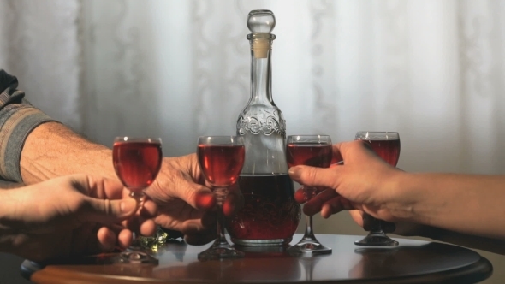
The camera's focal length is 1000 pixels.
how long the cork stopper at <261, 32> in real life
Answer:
0.06 m
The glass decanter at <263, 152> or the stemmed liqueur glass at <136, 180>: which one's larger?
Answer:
the glass decanter
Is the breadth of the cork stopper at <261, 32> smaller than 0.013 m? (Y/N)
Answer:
N
